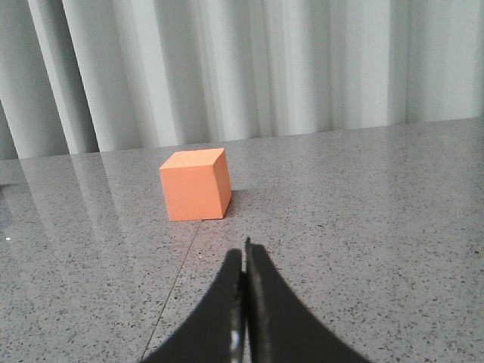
Advance the TCP 600 mm along its approach direction: would it remain short of the orange cube at pixel (195, 184)?
a) Yes
b) No
b
How far is the orange cube at pixel (195, 184) laterally from where the fingertips are?
a) 52 mm left
b) 52 mm right
a
